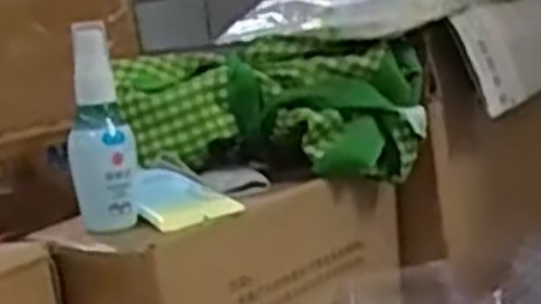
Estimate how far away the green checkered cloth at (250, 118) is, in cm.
71.5
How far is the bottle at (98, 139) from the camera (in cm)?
60.8
